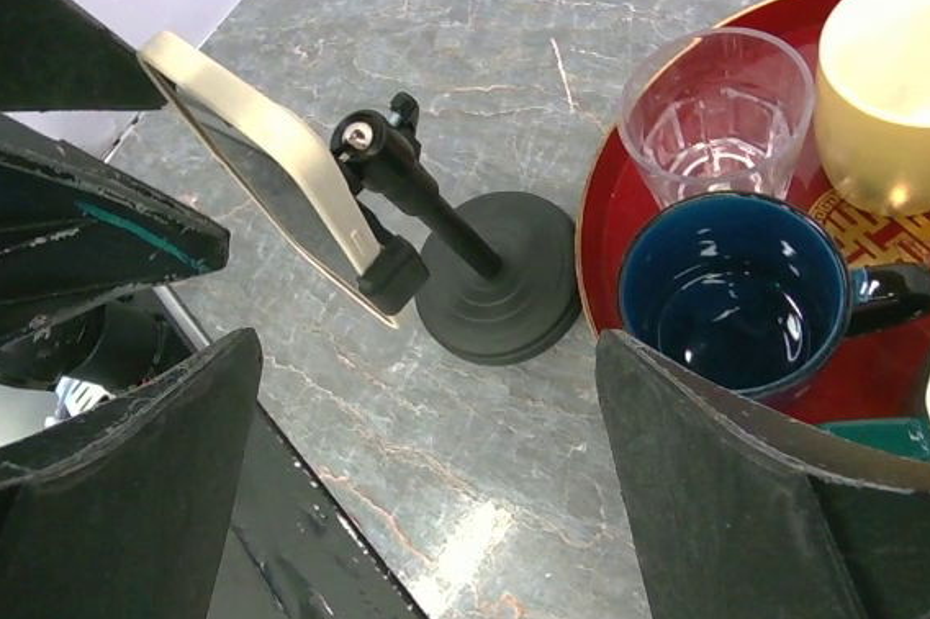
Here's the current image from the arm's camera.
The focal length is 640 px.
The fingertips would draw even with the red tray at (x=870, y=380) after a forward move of 65 millimetres.
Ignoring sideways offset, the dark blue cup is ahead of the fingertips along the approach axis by 117 millimetres.
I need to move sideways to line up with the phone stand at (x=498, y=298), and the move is 40 millimetres to the right.
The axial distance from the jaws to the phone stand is 147 millimetres.
